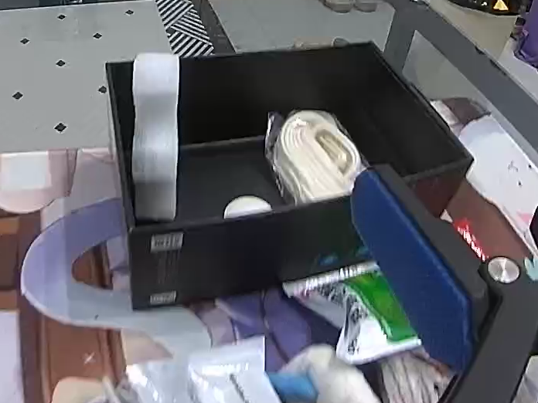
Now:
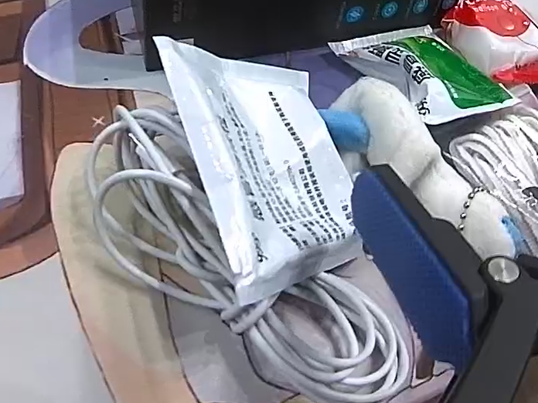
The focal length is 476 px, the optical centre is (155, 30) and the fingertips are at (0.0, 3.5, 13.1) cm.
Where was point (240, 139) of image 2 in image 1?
out of view
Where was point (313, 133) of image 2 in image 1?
out of view
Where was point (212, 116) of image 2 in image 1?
out of view
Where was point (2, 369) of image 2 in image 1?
out of view
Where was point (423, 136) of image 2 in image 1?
[365, 397]
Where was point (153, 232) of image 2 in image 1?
out of view
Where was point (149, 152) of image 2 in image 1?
out of view
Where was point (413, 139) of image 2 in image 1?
[356, 402]
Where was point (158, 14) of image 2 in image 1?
[143, 278]
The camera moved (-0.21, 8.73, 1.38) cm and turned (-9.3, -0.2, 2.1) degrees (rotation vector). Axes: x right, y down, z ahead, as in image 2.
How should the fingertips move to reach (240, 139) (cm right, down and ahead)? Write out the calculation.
Match in image 1: out of view, so can't triangulate
Depth ≈ 14.4 cm
Right of the camera ≈ 2.7 cm
Down from the camera ≈ 3.4 cm
Offset = (right, down, depth) - fingertips = (2.7, 3.4, 14.4) - (0.0, 3.5, 13.1) = (2.7, -0.1, 1.3) cm
If I closed now, would that point be between the fingertips? maybe
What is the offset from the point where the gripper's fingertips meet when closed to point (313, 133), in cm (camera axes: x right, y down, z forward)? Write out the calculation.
Match in image 1: out of view, so can't triangulate
Depth ≈ 14.9 cm
Right of the camera ≈ 5.2 cm
Down from the camera ≈ 3.4 cm
Offset = (right, down, depth) - fingertips = (5.2, 3.4, 14.9) - (0.0, 3.5, 13.1) = (5.2, -0.1, 1.8) cm
If I closed now, would that point be between the fingertips? no
